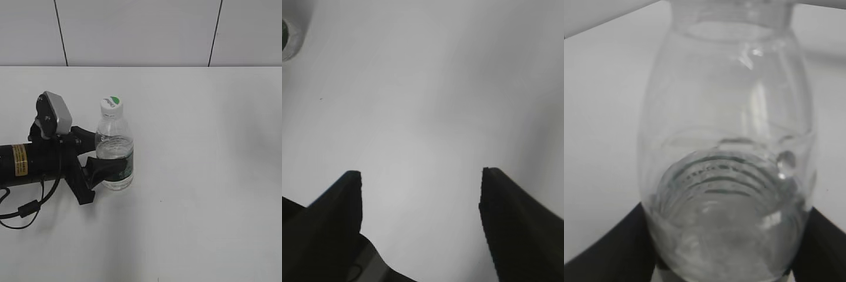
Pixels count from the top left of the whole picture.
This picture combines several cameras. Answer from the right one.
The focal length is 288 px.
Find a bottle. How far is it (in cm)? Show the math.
Location: (726, 147)
Opposite edges: (638, 141), (814, 141)
Size in the image = 814 - 638 = 176 px
Physical size ≈ 15.7 cm
Distance from the camera = focal length * physical size / size in the image = 288 * 15.7 / 176 = 25.7 cm
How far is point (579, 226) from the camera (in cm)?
18.8
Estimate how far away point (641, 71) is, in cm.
35.9
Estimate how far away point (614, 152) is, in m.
0.243
